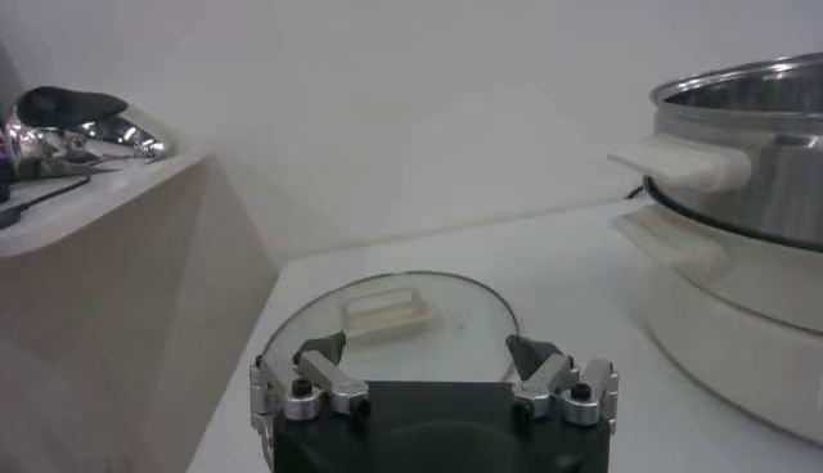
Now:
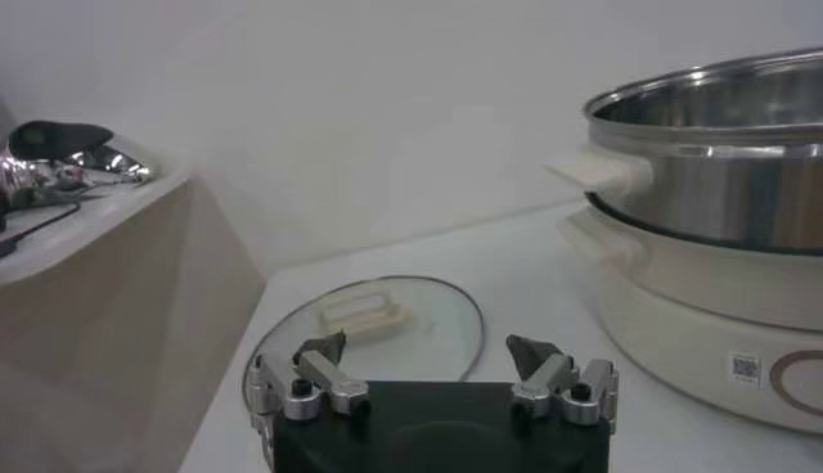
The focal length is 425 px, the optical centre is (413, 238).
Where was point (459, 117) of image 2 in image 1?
[493, 106]
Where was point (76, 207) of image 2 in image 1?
[85, 180]
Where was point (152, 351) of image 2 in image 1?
[156, 336]
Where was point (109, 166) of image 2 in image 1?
[122, 139]
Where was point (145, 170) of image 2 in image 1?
[160, 145]
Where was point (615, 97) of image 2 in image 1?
[681, 86]
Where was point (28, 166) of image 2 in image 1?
[37, 134]
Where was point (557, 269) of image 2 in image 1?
[594, 272]
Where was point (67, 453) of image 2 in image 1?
[64, 436]
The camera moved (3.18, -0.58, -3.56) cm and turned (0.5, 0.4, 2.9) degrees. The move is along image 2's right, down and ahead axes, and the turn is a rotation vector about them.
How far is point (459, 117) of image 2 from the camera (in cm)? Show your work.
Same point in image 1: (493, 106)
Lens distortion: small
Corrected for the turn = (493, 106) rotated by (-0.5, -0.4, -2.9) degrees = (483, 106)
Parallax in x = 483 − 459 = 24 px
Pixels from centre = 483 − 413 = 70 px
Depth = (focal length × move right − pixels from centre × move ahead) ÷ parallax = (425 × 3.18 − 70 × (-3.56)) ÷ 24 = (1351.5 − (-249.2)) ÷ 24 = 1600.7 ÷ 24 = 66.7 cm
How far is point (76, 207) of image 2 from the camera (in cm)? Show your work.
Same point in image 1: (85, 180)
Lens distortion: small
Corrected for the turn = (85, 180) rotated by (-0.5, -0.4, -2.9) degrees = (78, 200)
Parallax in y = 200 − 207 = -7 px, too small to triangulate
Depth ≈ 50.2 cm
